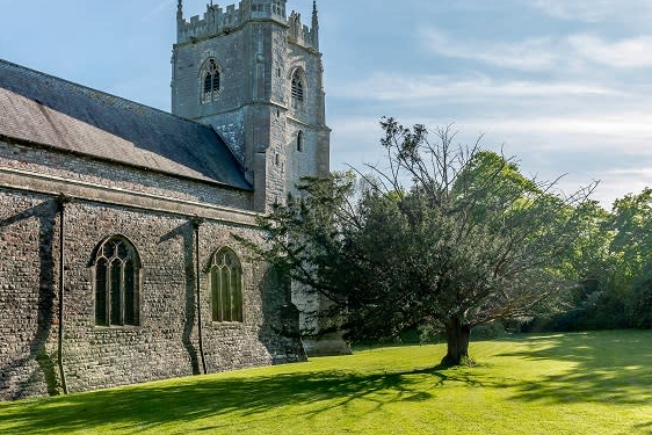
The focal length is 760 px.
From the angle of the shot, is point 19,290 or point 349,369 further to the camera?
point 349,369

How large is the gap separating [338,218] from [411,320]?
138 inches

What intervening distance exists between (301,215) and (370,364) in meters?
5.31

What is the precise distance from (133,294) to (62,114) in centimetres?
601

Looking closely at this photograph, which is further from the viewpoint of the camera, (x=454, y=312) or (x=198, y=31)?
(x=198, y=31)

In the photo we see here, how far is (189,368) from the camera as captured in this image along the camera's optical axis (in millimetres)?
22158

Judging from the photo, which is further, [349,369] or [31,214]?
[349,369]

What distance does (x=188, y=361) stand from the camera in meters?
22.2

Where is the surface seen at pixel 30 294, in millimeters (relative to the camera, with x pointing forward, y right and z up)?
(18274, -6680, -1724)

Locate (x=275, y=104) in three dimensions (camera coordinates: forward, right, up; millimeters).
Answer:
(30917, -2009, 4536)

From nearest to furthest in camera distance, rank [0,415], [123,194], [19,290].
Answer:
[0,415], [19,290], [123,194]

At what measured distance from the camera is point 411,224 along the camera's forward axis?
1878 cm

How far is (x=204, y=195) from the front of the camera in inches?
1038

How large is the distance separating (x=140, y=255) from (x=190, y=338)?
9.74 ft

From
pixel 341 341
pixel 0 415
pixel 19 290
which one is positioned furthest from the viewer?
pixel 341 341

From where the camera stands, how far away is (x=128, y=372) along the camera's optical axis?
2031 centimetres

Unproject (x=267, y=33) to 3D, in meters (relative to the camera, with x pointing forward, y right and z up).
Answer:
(31.40, -2.38, 7.57)

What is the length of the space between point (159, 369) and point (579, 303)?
32.3m

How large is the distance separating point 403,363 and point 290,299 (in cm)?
558

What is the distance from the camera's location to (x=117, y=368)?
20051mm

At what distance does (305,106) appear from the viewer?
1325 inches

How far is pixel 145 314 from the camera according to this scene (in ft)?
69.6

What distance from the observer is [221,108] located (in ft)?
104
